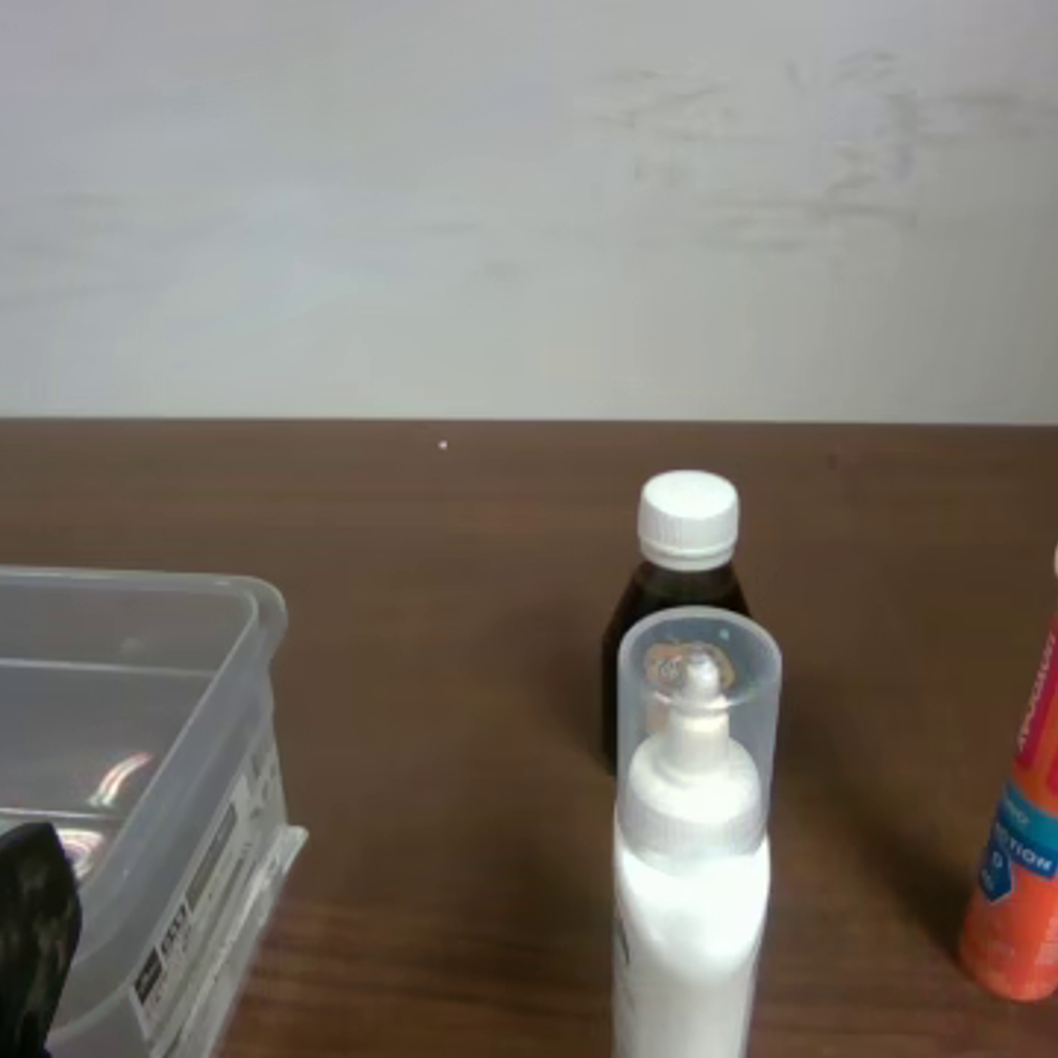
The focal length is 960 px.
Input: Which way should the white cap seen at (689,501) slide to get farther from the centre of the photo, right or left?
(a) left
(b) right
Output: (b) right
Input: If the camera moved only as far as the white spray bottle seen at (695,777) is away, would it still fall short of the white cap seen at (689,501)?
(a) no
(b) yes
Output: (b) yes
